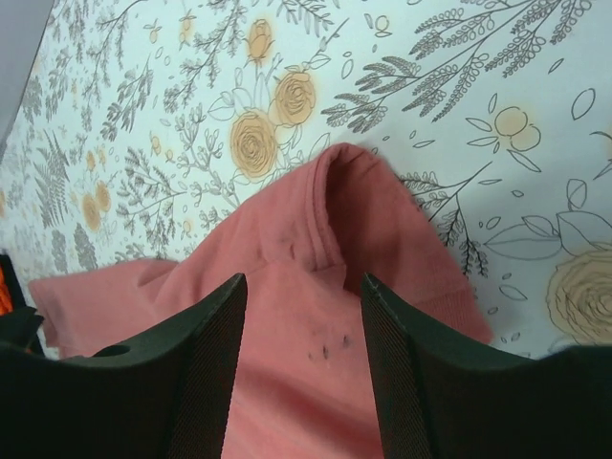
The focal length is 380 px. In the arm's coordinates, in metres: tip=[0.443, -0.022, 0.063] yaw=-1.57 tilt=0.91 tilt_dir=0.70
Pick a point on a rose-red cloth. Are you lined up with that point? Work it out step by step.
Rose-red cloth: pixel (338, 219)
Going straight down, the gripper lands at: (337, 267)
Error right in the image: about -0.010 m
Error up in the image: about 0.019 m
Image right, in the arm's axes = (cos(yaw), sin(yaw)) = (cos(-1.57), sin(-1.57)) = (0.001, -1.000)
Image up, in the arm's axes = (-sin(yaw), cos(yaw)) = (1.000, 0.001)
Move = error right * image right + error up * image up = -0.010 * (0.001, -1.000) + 0.019 * (1.000, 0.001) = (0.019, 0.010) m
Goal = tip + move = (0.443, -0.022) + (0.019, 0.010) = (0.462, -0.012) m
Distance to move = sqrt(0.019^2 + 0.010^2) = 0.021 m
Lined up (within 0.02 m)? 0.021 >= 0.02, so no
